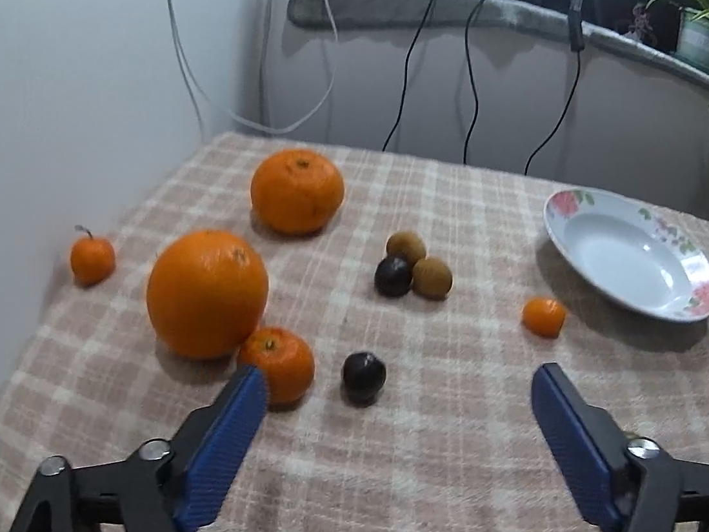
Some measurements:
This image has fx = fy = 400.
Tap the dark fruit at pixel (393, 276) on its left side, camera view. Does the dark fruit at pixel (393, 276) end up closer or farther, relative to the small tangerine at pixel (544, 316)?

closer

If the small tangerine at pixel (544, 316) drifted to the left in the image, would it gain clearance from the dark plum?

no

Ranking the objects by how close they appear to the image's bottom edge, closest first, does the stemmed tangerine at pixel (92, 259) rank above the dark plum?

no

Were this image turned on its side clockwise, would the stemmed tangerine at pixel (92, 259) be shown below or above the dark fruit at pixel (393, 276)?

above

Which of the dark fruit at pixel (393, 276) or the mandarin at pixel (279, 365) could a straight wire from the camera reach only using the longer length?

the dark fruit

